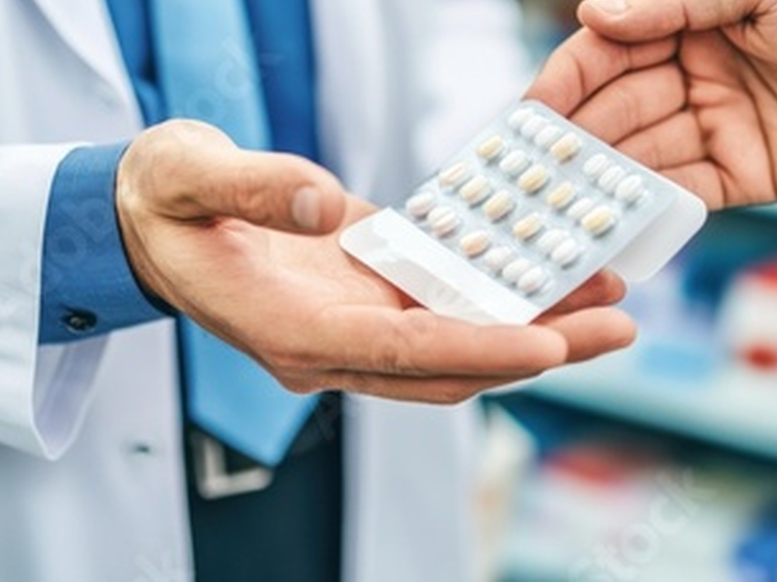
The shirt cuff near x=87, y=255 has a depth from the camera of 77 cm.
